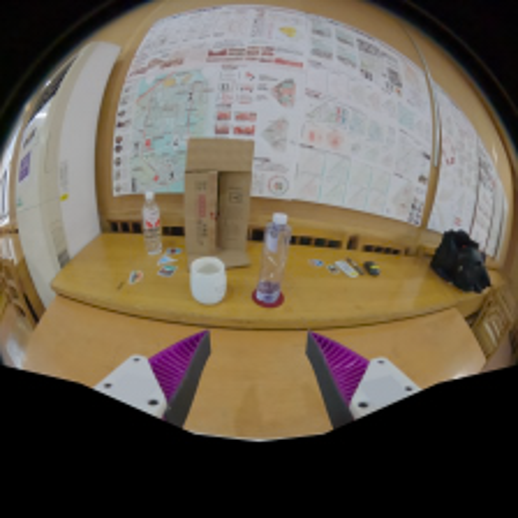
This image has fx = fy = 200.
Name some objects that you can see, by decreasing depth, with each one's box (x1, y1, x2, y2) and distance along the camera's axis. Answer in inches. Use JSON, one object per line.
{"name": "black computer mouse", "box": [363, 261, 382, 275], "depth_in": 28.8}
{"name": "cardboard box", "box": [185, 139, 254, 268], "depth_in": 24.5}
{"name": "clear plastic bottle", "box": [143, 192, 162, 254], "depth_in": 23.9}
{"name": "small sticker", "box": [157, 266, 176, 278], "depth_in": 23.7}
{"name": "small sticker", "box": [130, 271, 143, 284], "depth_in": 21.8}
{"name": "white cup", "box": [190, 257, 227, 305], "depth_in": 17.6}
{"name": "clear plastic bottle", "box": [254, 213, 291, 305], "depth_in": 17.3}

